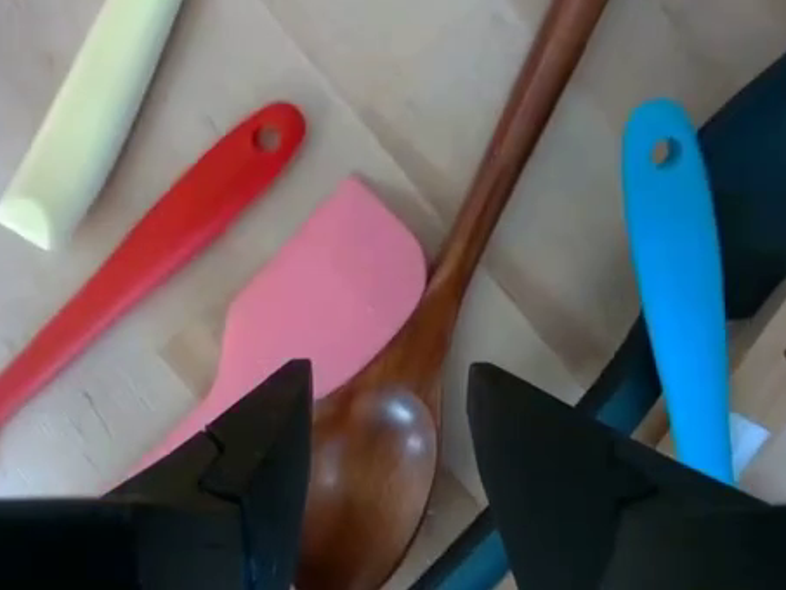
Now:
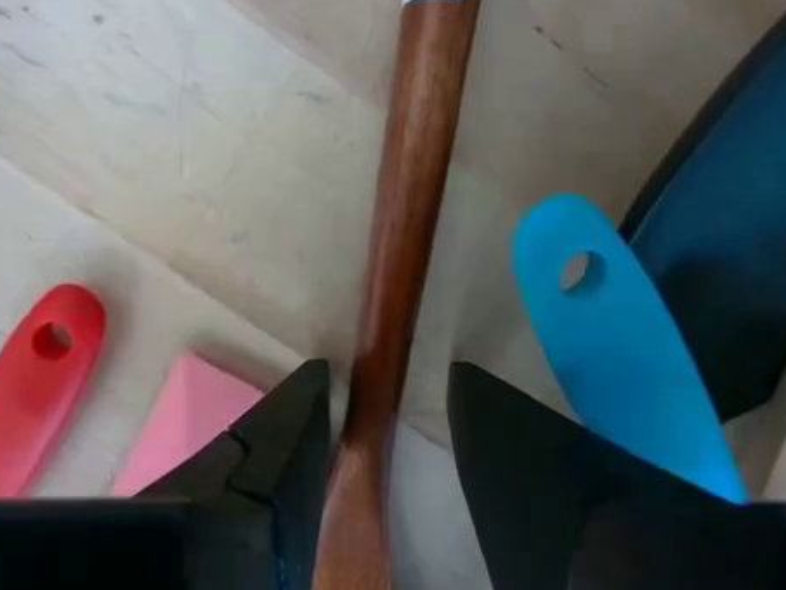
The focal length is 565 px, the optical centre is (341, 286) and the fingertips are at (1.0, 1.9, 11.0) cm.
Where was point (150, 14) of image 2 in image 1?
out of view
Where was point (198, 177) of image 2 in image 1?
[397, 54]
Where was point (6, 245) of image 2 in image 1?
[244, 67]
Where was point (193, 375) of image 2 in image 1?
[350, 194]
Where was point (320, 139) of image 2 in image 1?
[489, 48]
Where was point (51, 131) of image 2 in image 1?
out of view
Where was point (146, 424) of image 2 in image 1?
[302, 229]
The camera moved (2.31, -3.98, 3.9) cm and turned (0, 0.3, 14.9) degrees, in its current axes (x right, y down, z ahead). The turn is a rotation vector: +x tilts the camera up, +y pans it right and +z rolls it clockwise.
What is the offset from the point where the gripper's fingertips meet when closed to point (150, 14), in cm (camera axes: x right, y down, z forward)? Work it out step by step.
Same point in image 1: out of view, so can't triangulate
Depth: about 9.5 cm
Right of the camera = (x - centre x) * depth / focal length = (150 - 341) * 9.5 / 565 = -3.2 cm
Down from the camera = (y - centre y) * depth / focal length = (14 - 286) * 9.5 / 565 = -4.6 cm
Offset = (right, down, depth) - fingertips = (-3.2, -4.6, 9.5) - (1.0, 1.9, 11.0) = (-4.2, -6.5, -1.5) cm
Would closing now pinch that exact spot? no
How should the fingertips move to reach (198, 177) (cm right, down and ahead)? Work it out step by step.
Same point in image 1: (397, 54)
Lens distortion: small
Without the rotation = (397, 54) rotated by (0, -0.3, -14.9) degrees = (333, 48)
Disparity in x = 333 - 198 = 135 px
Pixels from centre = 333 - 341 = -8 px
Depth = (focal length * move right - pixels from centre * move ahead) / disparity = (565 * 2.31 - (-8) * 3.9) / 135 = (1305.15 - (-31.2)) / 135 = 1336.35 / 135 = 9.9 cm
Right of the camera = (x - centre x) * depth / focal length = (198 - 341) * 9.9 / 565 = -2.5 cm
Down from the camera = (y - centre y) * depth / focal length = (177 - 286) * 9.9 / 565 = -1.9 cm
Offset = (right, down, depth) - fingertips = (-2.5, -1.9, 9.9) - (1.0, 1.9, 11.0) = (-3.5, -3.8, -1.1) cm
Would closing now pinch that exact spot? no
